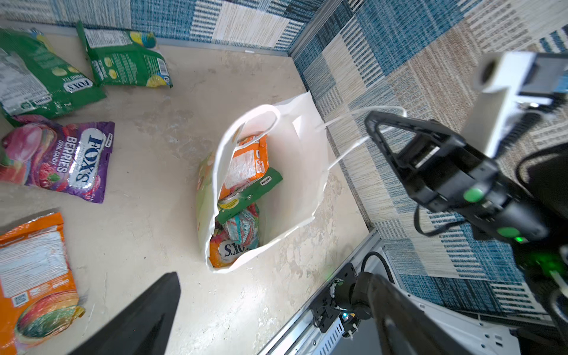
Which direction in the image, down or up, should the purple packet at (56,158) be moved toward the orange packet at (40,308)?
down
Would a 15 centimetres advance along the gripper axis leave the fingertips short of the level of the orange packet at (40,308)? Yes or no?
No
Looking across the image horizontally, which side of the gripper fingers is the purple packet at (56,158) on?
left
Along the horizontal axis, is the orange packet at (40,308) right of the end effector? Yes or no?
No
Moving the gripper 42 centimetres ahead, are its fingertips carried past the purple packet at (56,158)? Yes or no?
Yes
